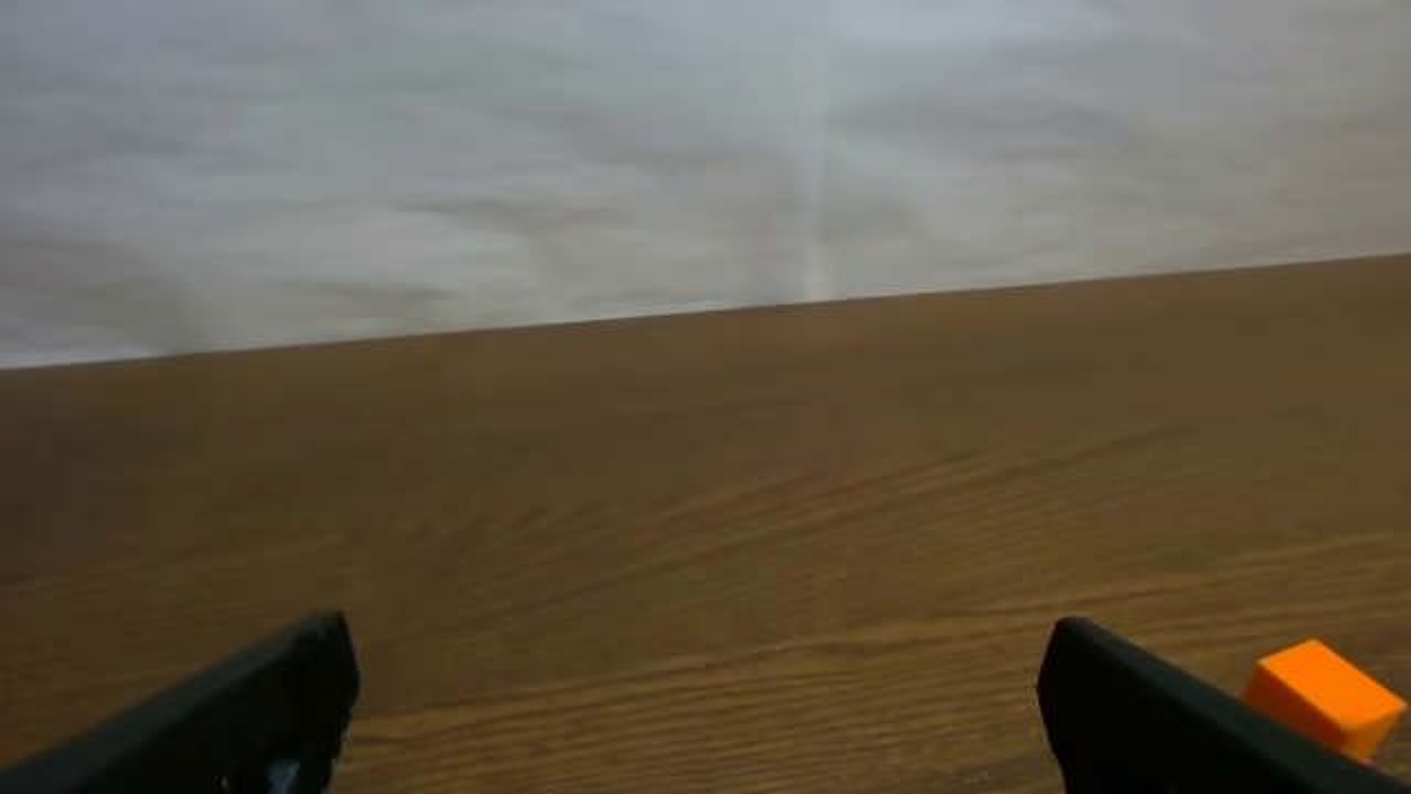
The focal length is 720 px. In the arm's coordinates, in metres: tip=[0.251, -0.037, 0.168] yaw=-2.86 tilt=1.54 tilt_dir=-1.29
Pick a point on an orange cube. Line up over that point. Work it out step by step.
Orange cube: pixel (1323, 700)
Where the gripper would land: below the picture
Error right in the picture ≈ 0.188 m
Error up in the picture ≈ 0.091 m
Picture right, in the arm's axes = (cos(yaw), sin(yaw)) = (cos(-2.86), sin(-2.86)) = (-0.961, -0.278)
Picture up, in the arm's axes = (-sin(yaw), cos(yaw)) = (0.278, -0.961)
Move = error right · picture right + error up · picture up = 0.188 · (-0.961, -0.278) + 0.091 · (0.278, -0.961) = (-0.155, -0.140) m
Target = tip + move = (0.251, -0.037) + (-0.155, -0.140) = (0.096, -0.177) m
Length of the move = √((-0.155)² + (-0.140)²) = 0.209 m
Lined up before the move (within 0.02 m)? 0.209 ≥ 0.02, so no
